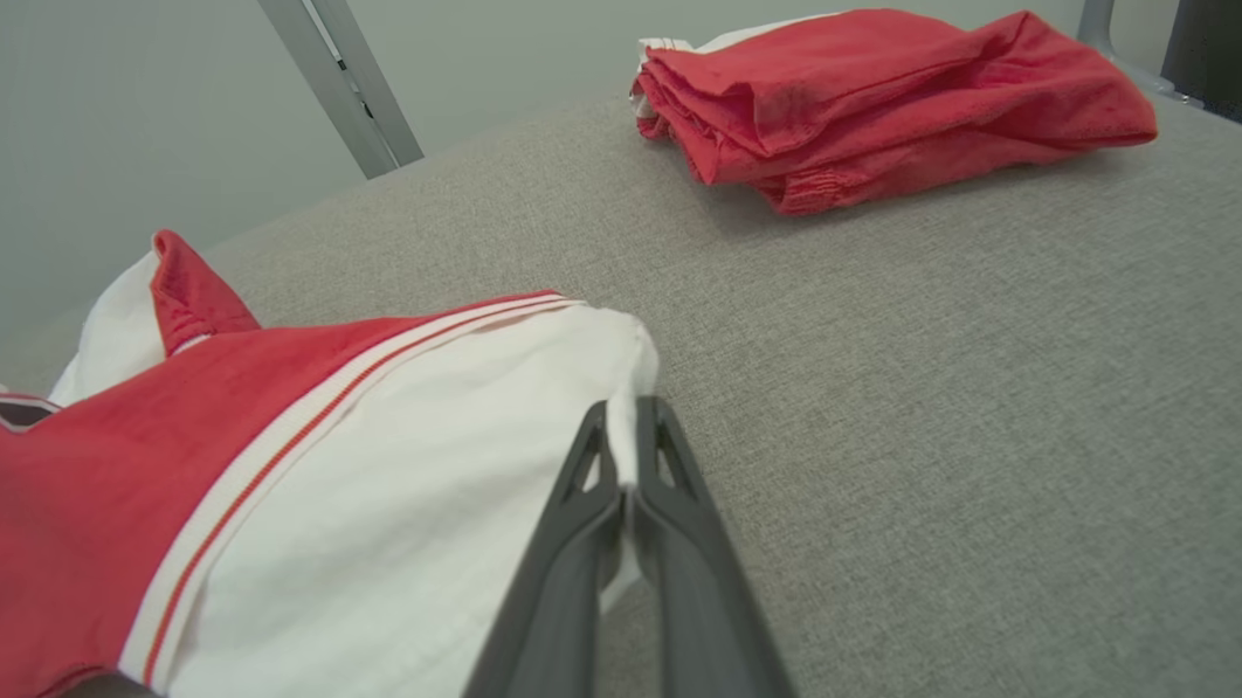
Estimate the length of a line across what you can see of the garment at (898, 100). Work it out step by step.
Real size ≈ 15.8 cm
Edges: (670, 137), (1113, 66)
Apparent size = √((1113 − 670)² + (137 − 66)²) = 449 px
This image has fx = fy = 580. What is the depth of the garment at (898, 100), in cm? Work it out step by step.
Depth = focal length × real size / apparent size = 580 × 15.8 / 449 = 20.4 cm
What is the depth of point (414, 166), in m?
0.392
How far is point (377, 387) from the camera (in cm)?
15.9
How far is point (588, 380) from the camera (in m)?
0.135
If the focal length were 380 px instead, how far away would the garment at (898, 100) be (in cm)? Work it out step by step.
Depth = focal length × real size / apparent size = 380 × 15.8 / 449 = 13.4 cm
